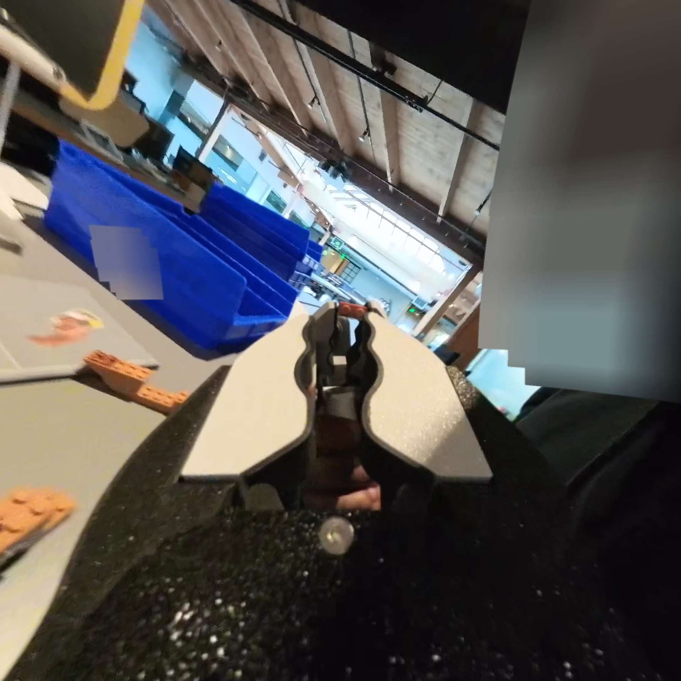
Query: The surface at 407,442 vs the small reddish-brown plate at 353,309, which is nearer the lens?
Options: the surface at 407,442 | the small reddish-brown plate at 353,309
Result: the surface at 407,442
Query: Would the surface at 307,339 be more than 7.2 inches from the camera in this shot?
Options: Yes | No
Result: No
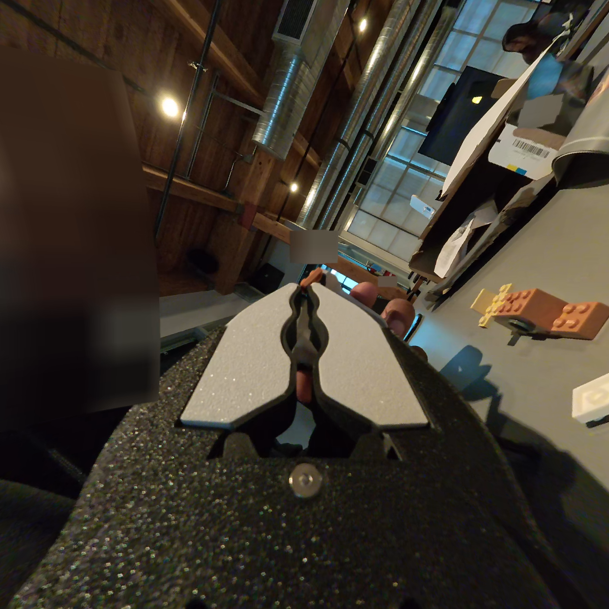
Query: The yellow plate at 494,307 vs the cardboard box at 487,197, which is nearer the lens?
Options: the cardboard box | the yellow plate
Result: the yellow plate
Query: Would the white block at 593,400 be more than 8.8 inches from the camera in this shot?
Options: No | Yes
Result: No
